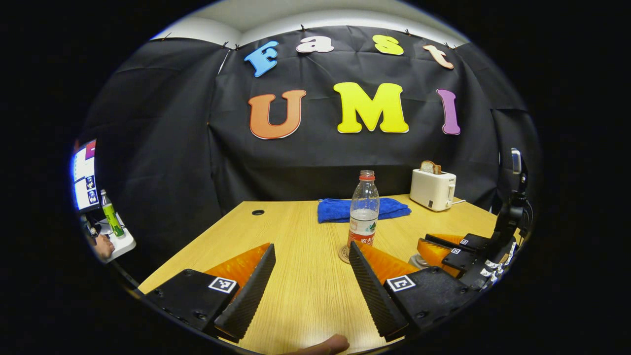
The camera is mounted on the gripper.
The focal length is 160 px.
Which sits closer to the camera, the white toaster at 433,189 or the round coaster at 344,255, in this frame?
the round coaster
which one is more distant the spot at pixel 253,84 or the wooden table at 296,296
the spot at pixel 253,84
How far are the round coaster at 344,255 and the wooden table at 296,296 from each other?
15.5 centimetres
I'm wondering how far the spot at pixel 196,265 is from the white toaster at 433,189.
79.3 centimetres
